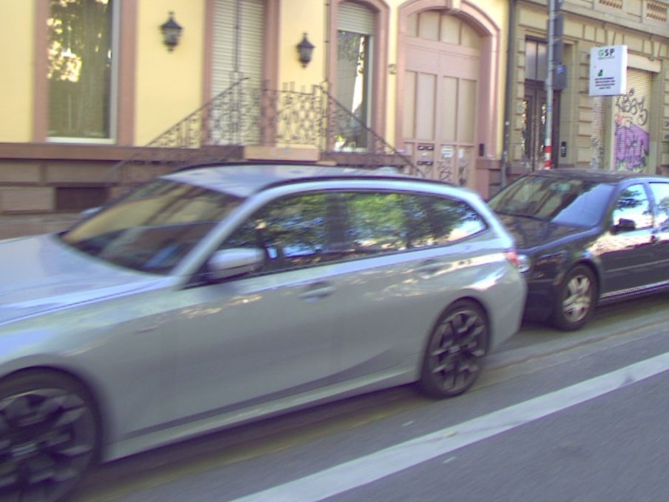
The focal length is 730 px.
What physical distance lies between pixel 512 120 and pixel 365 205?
11.8m

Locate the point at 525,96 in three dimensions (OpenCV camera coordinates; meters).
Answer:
(4.12, -3.20, 15.61)

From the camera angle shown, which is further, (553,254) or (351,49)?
(351,49)

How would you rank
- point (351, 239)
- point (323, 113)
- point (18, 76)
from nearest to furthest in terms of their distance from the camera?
1. point (351, 239)
2. point (18, 76)
3. point (323, 113)

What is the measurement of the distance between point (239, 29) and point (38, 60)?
104 inches

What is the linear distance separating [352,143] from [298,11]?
252cm

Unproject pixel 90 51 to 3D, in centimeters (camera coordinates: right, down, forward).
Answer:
(-351, -276, 1022)

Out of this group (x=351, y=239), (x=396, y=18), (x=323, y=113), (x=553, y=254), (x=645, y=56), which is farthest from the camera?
(x=645, y=56)

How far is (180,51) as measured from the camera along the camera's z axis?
10.4 m

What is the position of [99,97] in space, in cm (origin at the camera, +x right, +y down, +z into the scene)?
(-341, -214, 1040)

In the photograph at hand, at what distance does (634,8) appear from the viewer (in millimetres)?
17909

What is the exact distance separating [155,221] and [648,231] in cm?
505

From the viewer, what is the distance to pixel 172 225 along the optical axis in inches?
204

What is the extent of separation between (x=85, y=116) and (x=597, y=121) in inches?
501

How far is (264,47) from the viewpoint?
37.8 ft

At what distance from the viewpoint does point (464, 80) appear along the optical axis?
1495cm

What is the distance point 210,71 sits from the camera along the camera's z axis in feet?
35.5

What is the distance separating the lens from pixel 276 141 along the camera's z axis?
10093 mm

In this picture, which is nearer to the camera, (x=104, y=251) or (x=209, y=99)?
(x=104, y=251)

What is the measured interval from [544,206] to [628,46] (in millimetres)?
10701

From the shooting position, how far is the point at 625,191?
24.2ft

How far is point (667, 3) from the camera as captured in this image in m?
19.1

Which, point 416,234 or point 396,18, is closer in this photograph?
point 416,234
